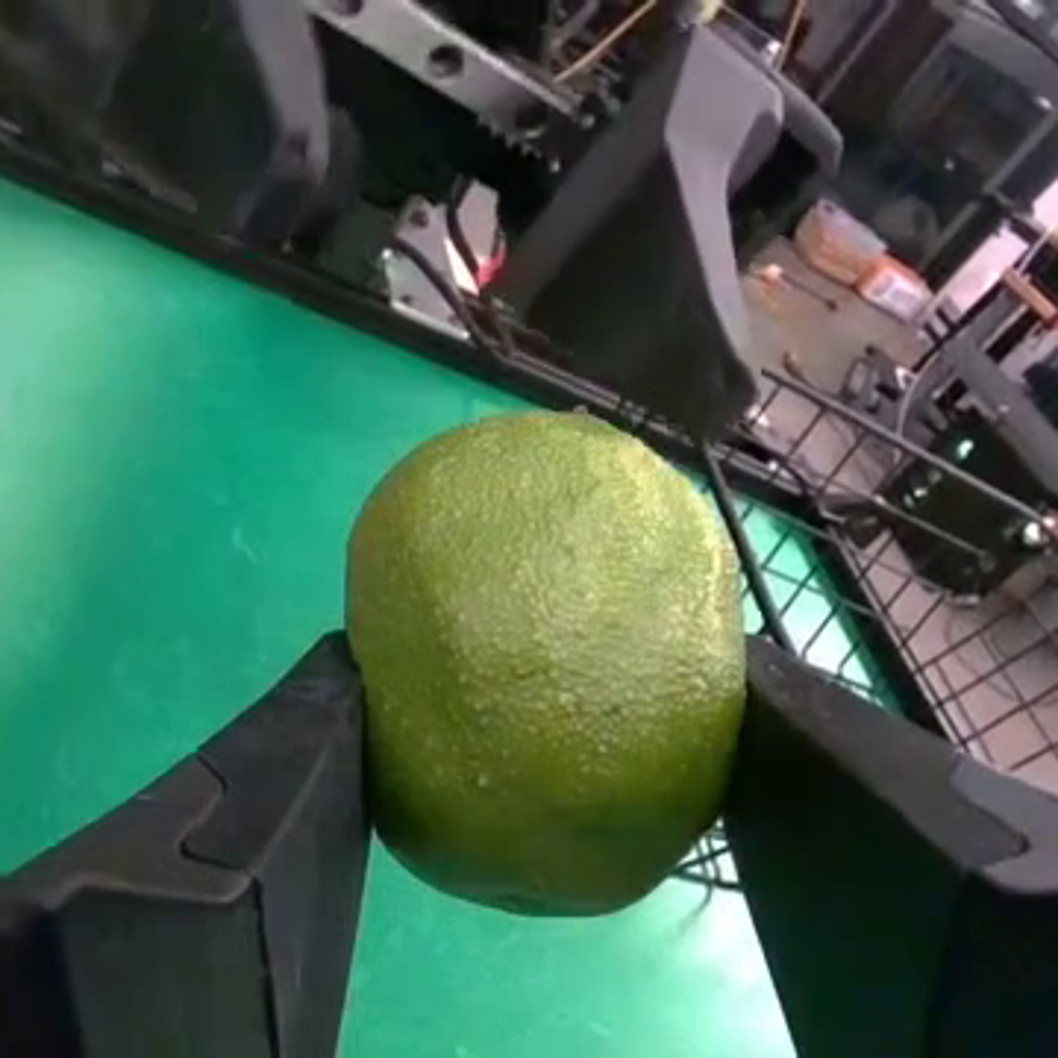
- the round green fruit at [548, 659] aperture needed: 3.9 centimeters
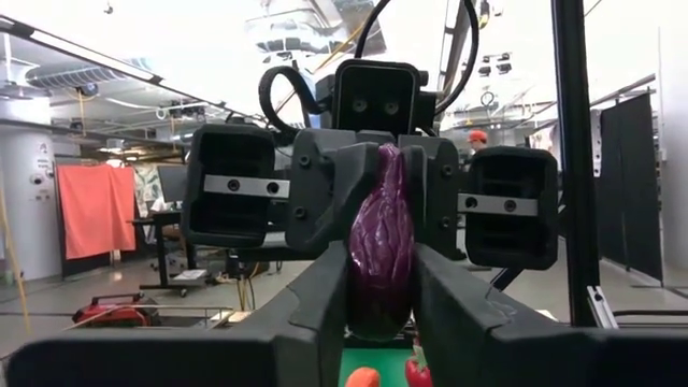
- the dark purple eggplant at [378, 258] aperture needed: 1.8 centimeters
